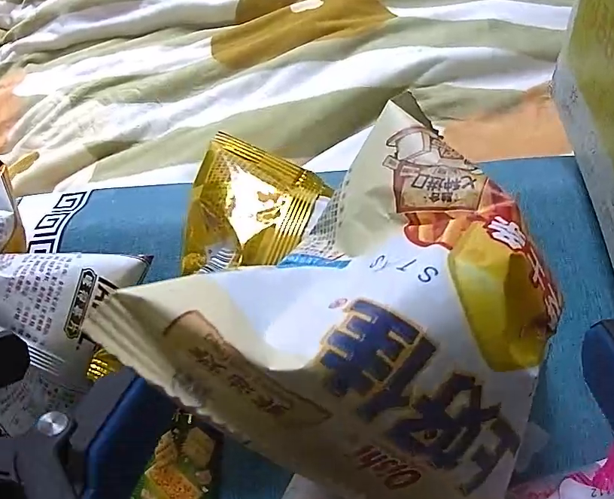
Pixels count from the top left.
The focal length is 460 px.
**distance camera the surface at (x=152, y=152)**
19.4 inches

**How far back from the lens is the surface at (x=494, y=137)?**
16.4 inches

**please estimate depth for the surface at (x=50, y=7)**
27.5 inches

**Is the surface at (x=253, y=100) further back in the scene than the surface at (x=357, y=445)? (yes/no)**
Yes

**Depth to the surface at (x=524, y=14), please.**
20.0 inches

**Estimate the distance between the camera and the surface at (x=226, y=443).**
6.9 inches

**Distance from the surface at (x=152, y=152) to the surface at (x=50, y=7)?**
20.1 inches

